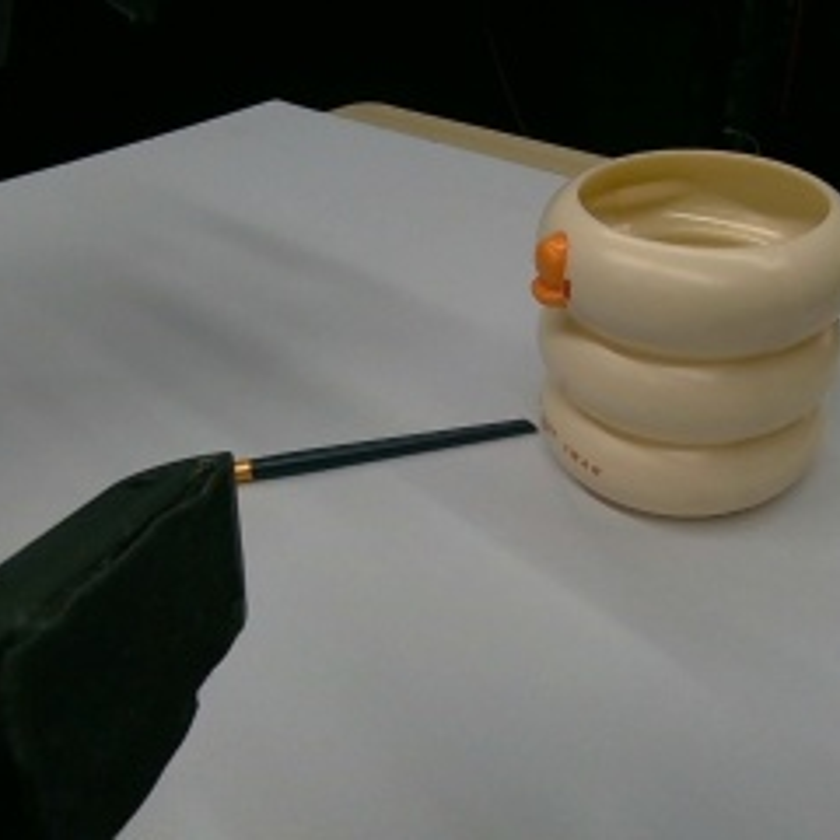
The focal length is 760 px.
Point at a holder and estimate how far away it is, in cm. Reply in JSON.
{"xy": [701, 327], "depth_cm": 21.0}
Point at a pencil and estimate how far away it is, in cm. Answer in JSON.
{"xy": [386, 449], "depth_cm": 29.2}
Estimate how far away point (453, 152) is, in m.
0.559
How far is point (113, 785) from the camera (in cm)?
6.5
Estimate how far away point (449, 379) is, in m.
0.332
